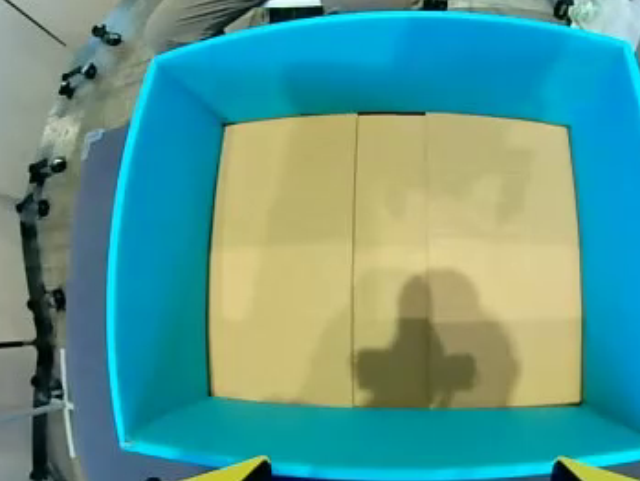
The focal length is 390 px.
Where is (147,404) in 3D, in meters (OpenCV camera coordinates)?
(-0.139, 0.115, 0.260)

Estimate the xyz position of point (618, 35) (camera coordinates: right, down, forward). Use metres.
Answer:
(1.039, -0.878, 1.015)

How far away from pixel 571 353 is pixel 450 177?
19.8cm

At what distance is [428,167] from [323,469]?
26.9 cm

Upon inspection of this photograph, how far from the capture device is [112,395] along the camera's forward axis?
0.765ft

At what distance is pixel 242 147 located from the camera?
15.53 inches

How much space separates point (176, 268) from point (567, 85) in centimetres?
36.6

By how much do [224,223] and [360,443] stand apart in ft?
0.810

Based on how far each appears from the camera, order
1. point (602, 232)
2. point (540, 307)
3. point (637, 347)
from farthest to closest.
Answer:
point (540, 307) > point (602, 232) > point (637, 347)

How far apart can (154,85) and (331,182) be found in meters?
0.187

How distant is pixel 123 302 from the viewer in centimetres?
25.4

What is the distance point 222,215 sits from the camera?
0.385m

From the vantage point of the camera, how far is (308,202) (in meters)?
0.366

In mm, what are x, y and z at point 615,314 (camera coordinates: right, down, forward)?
(223, 49, 229)

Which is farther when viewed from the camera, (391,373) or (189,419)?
(391,373)

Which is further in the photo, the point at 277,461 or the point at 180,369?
the point at 180,369

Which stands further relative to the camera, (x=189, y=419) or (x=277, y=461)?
(x=189, y=419)

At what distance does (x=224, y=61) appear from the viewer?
296mm

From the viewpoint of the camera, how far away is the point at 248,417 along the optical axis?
0.289 meters

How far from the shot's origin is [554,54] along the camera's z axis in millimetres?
231

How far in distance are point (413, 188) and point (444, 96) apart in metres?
0.091

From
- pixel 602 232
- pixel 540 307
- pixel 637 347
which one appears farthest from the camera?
pixel 540 307

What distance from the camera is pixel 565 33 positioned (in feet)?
0.677
